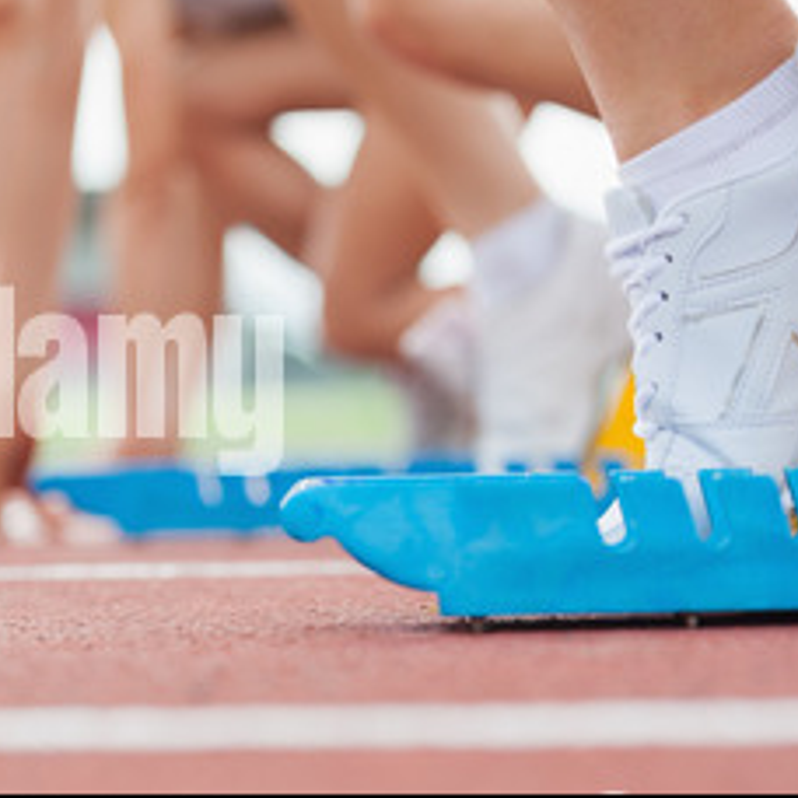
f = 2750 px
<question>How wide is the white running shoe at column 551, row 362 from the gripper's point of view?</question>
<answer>About 0.08 metres across.</answer>
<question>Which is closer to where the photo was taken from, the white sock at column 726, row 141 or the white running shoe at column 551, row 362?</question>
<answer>Pretty sure it's the white sock.</answer>
